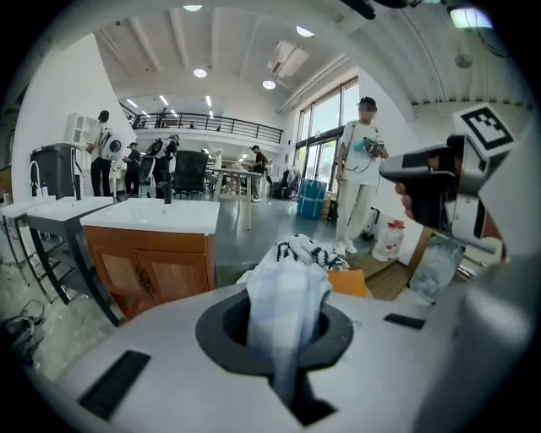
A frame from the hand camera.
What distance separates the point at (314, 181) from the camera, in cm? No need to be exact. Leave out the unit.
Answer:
275
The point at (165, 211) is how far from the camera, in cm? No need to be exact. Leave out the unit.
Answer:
49
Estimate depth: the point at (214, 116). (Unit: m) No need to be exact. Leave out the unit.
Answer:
5.04
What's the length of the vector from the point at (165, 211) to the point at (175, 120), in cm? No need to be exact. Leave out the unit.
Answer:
765
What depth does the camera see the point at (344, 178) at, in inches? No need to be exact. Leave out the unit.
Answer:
49
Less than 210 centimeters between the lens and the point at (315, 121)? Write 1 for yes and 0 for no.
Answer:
0
